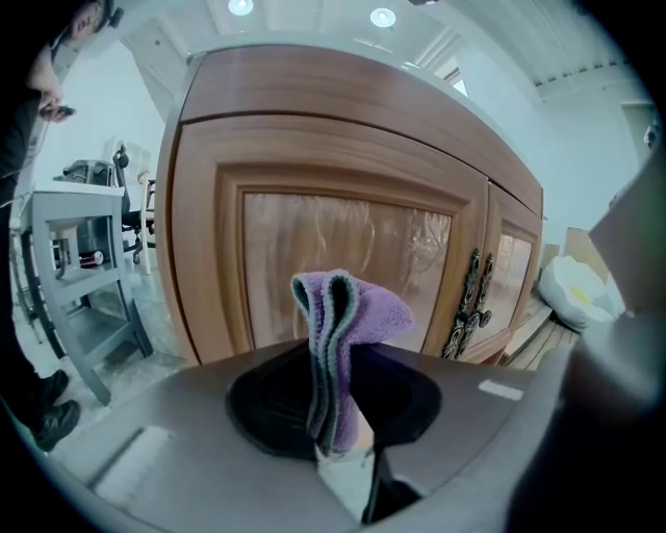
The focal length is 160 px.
<question>What's the range from the camera to point <232, 187>?</question>
<answer>The camera is 7.8 centimeters from point <232, 187>.</answer>
<question>Of point <401, 202> and point <202, 209>, which is a longer way from the camera?</question>
<answer>Point <401, 202> is more distant.</answer>
<question>Could you estimate how far point <419, 312> is from the camera?</question>
<answer>About 13.4 centimeters from the camera.</answer>
<question>Give me the depth of point <281, 228>.</question>
<answer>It's roughly 9.3 centimeters from the lens.</answer>
<question>ok so point <258, 354> and point <226, 338>, which one is further away from the camera in this shot</question>
<answer>The more distant is point <226, 338>.</answer>
<question>How far apart are point <226, 338> and point <258, 354> in real space, point to point?</question>
<answer>Best guess: 4.5 centimeters.</answer>
<question>How far are point <281, 228> and point <419, 312> from each other?</question>
<answer>Around 13.9 centimeters.</answer>
